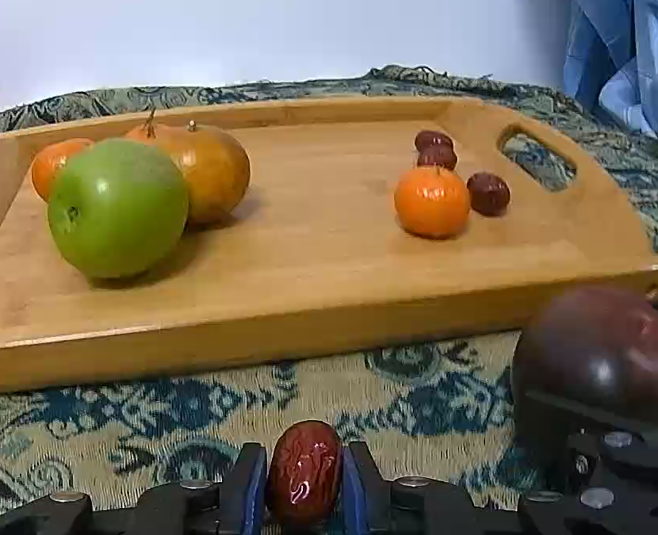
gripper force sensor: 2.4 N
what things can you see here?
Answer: there's a wooden tray, a green apple, some orange citrus fruits, a few dark red dates, a dark round purplish object, a patterned cloth, some blue fabric and the gripper.
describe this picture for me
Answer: a gripper has a wrinkled red date between its fingers, in front of a wooden tray of fruit sitting on a patterned cloth.
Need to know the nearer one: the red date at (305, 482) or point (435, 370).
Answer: red date at (305, 482)
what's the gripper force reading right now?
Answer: the gripper force reads 2.4 N.
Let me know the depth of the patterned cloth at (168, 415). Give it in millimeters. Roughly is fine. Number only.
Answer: 199
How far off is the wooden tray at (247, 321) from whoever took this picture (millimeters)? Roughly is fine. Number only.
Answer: 203
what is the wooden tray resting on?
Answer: the tray is on a patterned blue and beige cloth.
